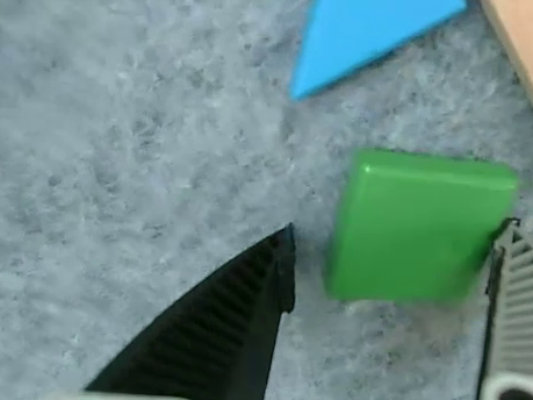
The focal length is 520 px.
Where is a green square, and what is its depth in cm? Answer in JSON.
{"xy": [420, 218], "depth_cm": 11.0}
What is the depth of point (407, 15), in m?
0.088
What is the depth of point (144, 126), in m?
0.103
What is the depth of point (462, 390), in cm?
15.6
